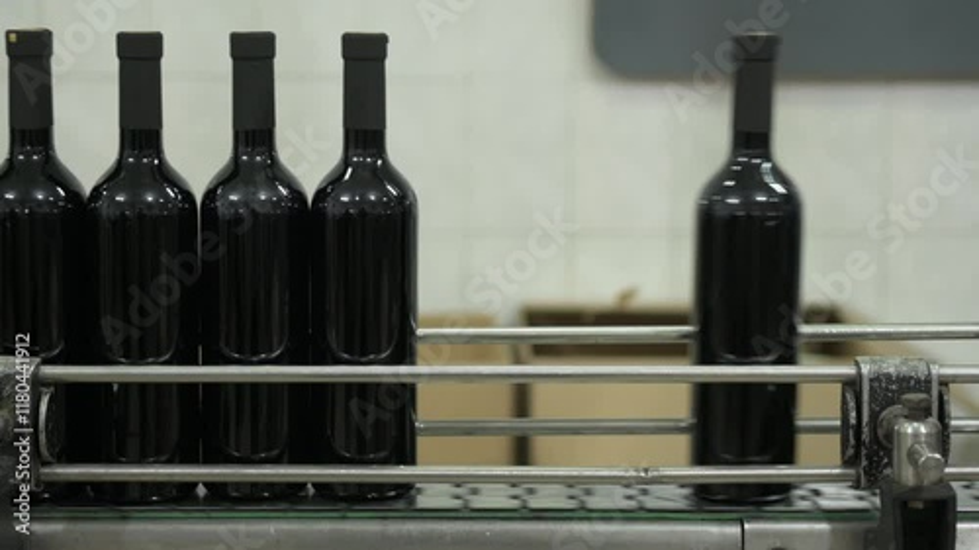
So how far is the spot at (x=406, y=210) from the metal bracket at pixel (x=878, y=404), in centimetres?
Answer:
35 cm
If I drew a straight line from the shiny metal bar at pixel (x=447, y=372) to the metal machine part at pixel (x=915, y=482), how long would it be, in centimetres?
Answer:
31 cm
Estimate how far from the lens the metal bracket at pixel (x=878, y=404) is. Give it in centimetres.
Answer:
145 cm
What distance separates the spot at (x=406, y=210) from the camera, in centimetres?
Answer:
154 cm
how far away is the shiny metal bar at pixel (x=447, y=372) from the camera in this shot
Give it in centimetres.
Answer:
146 cm
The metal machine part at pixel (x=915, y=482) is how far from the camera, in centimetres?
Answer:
141 cm
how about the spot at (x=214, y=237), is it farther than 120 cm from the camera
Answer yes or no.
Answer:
yes
